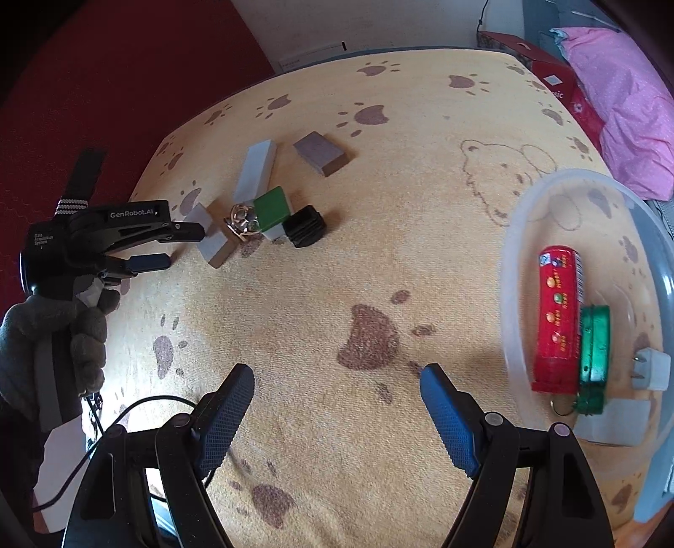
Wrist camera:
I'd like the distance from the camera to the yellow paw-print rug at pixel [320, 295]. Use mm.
186 mm
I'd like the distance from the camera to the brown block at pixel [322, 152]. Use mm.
213 mm
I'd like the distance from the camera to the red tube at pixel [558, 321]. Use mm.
107 mm
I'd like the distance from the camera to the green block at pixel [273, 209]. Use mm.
201 mm
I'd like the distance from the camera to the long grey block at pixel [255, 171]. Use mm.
233 mm
